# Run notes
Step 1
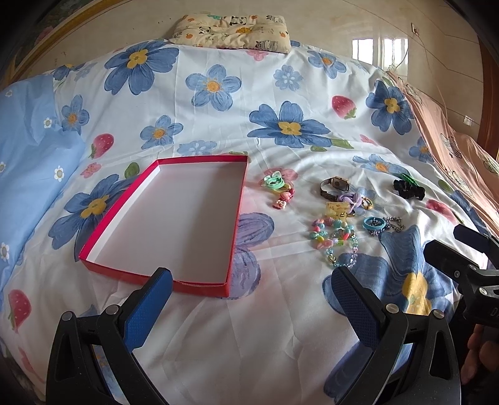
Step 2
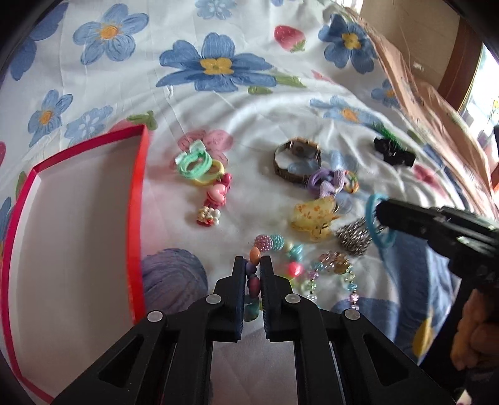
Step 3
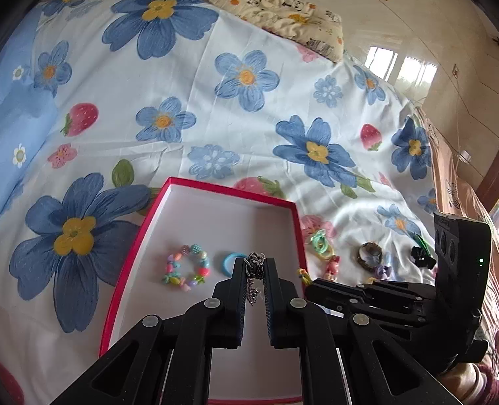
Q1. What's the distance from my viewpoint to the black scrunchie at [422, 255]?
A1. 35.1 centimetres

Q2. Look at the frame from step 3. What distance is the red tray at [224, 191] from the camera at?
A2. 32.0 centimetres

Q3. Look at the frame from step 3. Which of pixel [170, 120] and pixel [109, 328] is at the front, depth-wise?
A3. pixel [109, 328]

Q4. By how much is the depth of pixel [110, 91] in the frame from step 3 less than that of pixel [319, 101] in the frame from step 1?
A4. 26.0 centimetres

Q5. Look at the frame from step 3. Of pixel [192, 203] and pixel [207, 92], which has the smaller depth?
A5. pixel [192, 203]

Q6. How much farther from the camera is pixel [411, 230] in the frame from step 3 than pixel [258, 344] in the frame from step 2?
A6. 32.8 centimetres

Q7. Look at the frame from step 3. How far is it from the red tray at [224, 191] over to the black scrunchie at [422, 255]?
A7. 48.8 centimetres

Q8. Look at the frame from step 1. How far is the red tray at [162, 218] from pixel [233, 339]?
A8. 20.9 centimetres

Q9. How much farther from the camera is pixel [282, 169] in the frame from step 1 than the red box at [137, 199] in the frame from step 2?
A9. 26.6 centimetres

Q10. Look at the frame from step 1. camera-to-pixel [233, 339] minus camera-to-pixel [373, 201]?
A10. -16.9 centimetres

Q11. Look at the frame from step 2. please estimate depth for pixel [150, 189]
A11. 17.5 centimetres

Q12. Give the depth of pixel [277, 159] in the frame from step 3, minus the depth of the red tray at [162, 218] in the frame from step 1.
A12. 20.4 centimetres

